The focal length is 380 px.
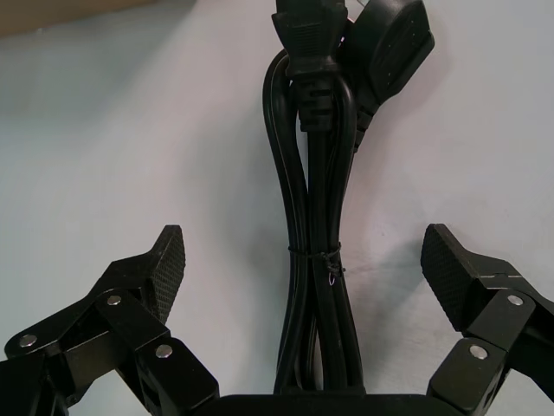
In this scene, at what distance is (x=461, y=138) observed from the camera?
0.150 metres

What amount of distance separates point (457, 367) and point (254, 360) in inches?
5.66

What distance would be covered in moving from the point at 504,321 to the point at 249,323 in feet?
0.438

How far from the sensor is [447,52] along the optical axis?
0.147 meters

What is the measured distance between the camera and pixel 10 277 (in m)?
0.273

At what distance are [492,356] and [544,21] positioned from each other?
4.85 inches

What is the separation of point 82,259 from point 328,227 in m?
0.174

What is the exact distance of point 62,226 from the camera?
243 mm

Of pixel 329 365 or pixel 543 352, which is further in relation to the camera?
pixel 329 365

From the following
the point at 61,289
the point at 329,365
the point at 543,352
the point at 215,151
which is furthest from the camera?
the point at 61,289

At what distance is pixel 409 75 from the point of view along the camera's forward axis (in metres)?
0.138

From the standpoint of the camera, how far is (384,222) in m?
0.166

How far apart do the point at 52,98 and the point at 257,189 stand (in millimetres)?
146

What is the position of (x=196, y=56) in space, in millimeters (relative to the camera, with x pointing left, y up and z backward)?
(40, 75, -188)

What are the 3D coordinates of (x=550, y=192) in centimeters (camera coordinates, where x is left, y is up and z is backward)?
(-10.4, 0.6, -14.1)

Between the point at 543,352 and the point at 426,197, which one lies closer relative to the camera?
the point at 543,352

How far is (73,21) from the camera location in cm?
21.5

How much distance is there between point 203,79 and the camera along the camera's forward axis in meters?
0.188

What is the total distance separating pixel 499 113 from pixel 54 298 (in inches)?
11.15

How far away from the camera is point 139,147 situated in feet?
0.688

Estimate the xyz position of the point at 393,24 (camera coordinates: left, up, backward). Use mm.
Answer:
(-39, 61, -125)

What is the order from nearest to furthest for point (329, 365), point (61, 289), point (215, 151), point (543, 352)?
point (543, 352), point (329, 365), point (215, 151), point (61, 289)
